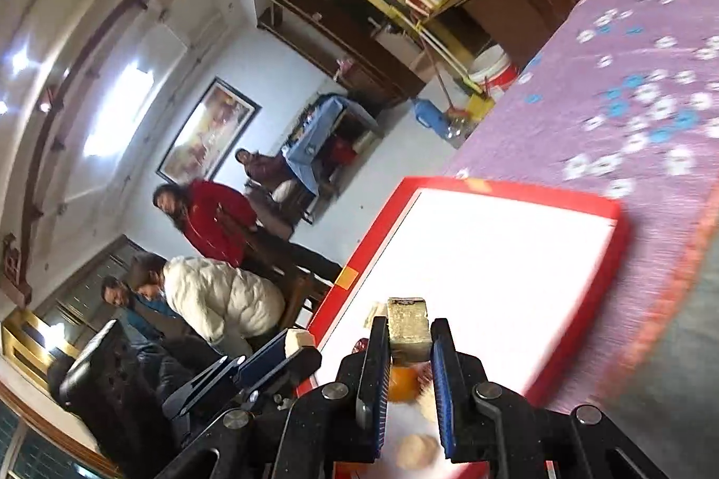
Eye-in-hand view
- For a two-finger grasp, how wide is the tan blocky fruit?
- approximately 0.014 m
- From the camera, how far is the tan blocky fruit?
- approximately 0.110 m
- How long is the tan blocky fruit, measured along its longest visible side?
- approximately 0.025 m
